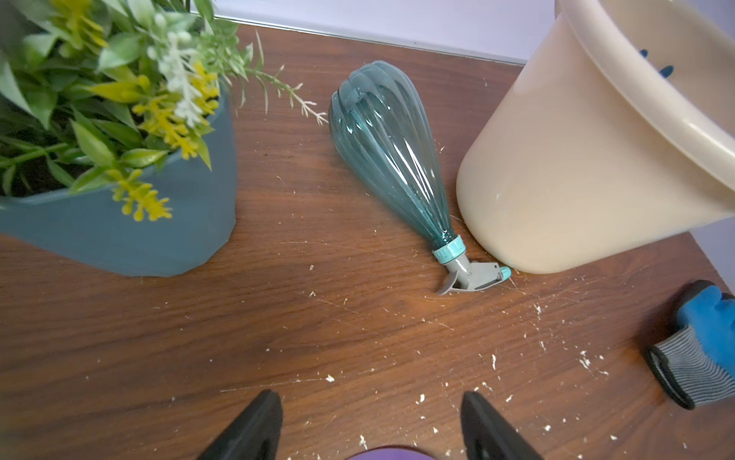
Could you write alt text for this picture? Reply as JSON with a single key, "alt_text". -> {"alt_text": "A translucent teal spray bottle lies on a scuffed brown wooden surface between a potted plant with yellow and white sprigs and a large cream pot, with a blue and grey glove at the right edge."}
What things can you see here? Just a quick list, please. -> potted plant, spray bottle, cream pot, blue and grey glove, purple object, dark gripper fingers
Give the depth of the teal spray bottle seen at column 387, row 159 relative to the camera. -> I'd say 24 centimeters.
Quick sanity check: the surface at column 237, row 433 more than 4.8 centimeters out from the camera? -> yes
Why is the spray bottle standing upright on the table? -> It isn't upright; the spray bottle is lying on its side.
Is distance camera to the surface at column 339, row 193 smaller than 60 centimeters? -> yes
